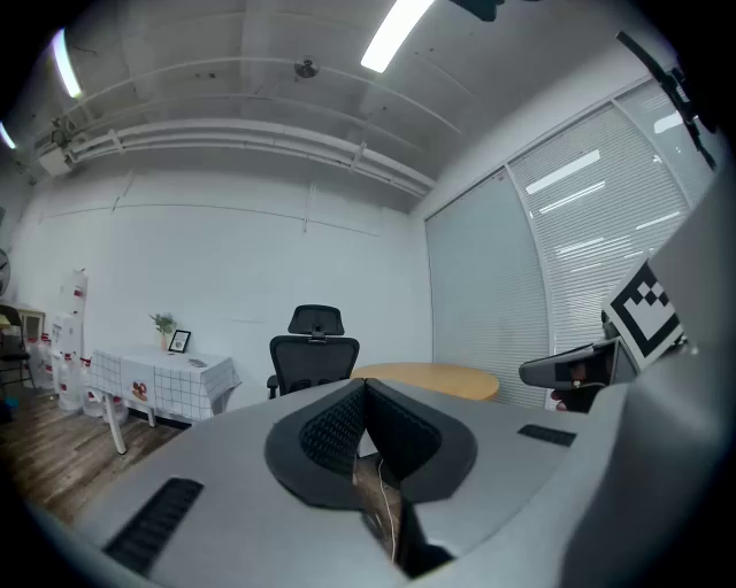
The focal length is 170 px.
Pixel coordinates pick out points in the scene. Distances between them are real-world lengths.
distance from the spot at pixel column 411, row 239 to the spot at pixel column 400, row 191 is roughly 0.85m
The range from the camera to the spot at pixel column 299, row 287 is 1.53m.
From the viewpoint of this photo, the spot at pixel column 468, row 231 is 1.41m away.
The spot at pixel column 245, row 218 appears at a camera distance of 1.41m.
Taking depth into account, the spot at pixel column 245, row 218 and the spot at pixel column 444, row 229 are 2.03m apart.
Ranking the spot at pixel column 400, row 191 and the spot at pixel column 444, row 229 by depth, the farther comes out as the spot at pixel column 400, row 191.
